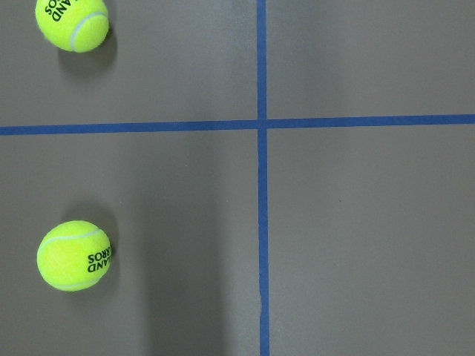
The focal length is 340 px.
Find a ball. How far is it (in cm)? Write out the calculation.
Pixel: (75, 252)
Endpoints: (74, 221), (74, 290)
Size in pixels = 290 - 221 = 69 px
Physical size ≈ 6.6 cm
Distance = focal length * physical size / size in pixels = 340 * 6.6 / 69 = 32.5 cm
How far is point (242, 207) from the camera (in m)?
0.373
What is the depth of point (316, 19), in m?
0.373
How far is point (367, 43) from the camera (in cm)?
36.9
